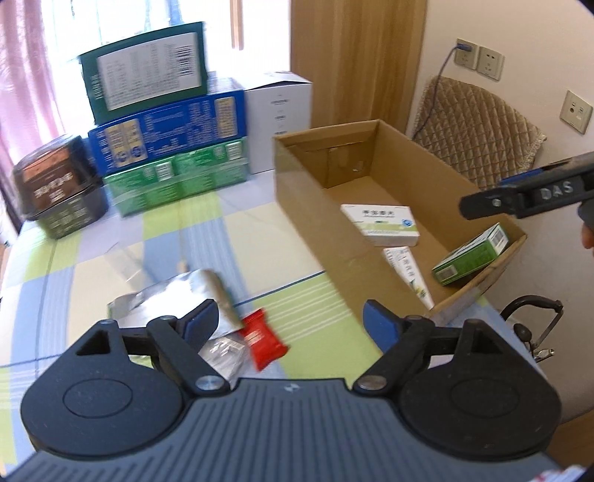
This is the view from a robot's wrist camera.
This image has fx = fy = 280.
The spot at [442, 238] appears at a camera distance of 42.2cm.
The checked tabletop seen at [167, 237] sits 43.2cm from the camera.
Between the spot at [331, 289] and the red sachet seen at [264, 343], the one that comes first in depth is the red sachet seen at [264, 343].
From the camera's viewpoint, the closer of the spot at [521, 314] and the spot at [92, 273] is the spot at [92, 273].
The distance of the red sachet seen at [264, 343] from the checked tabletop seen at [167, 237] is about 25.3cm.
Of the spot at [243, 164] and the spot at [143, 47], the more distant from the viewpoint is the spot at [243, 164].
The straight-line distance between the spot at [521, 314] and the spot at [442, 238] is 57.3cm.
